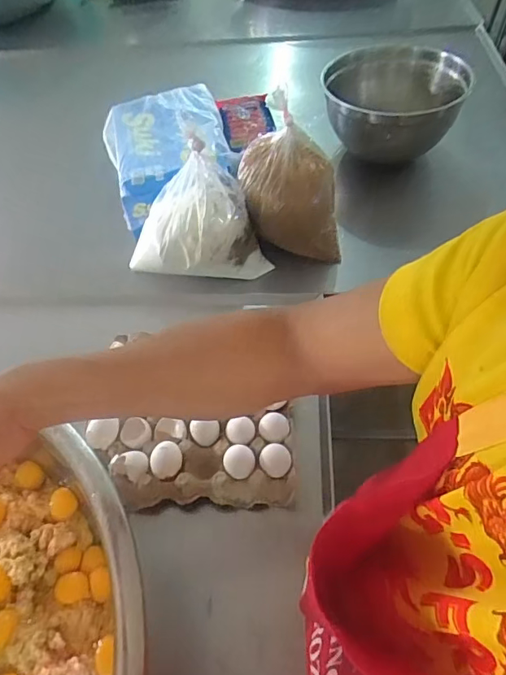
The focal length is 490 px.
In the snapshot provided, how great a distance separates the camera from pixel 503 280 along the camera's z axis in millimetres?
260

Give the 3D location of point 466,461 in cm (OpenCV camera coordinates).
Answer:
(11.1, 6.4, 25.2)

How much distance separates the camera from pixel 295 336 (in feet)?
1.315

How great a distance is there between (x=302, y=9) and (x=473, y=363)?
189.3cm

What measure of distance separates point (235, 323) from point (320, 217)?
0.573m

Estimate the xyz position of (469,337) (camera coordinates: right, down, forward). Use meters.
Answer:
(0.121, 0.000, 0.273)

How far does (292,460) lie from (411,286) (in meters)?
0.397

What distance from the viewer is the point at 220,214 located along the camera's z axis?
0.853 m

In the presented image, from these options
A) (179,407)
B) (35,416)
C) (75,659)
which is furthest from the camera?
(75,659)

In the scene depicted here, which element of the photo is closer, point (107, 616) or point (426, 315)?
point (426, 315)

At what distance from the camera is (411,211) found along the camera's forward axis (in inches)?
49.75

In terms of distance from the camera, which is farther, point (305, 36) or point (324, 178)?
point (305, 36)

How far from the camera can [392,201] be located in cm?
121.7

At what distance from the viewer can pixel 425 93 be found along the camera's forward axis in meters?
1.152

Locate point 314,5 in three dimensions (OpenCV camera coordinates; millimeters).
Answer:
(220, -1193, 1749)

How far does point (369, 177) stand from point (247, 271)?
430 mm

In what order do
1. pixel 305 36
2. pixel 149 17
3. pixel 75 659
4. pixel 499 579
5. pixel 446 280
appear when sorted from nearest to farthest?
pixel 499 579 → pixel 446 280 → pixel 75 659 → pixel 305 36 → pixel 149 17

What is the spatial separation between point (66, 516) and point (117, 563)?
147 mm

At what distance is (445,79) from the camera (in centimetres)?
112.9

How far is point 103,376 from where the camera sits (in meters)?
0.391

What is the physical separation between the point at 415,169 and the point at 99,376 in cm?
100.0

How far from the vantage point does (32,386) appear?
1.208 feet

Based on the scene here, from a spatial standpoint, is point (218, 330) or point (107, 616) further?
point (107, 616)
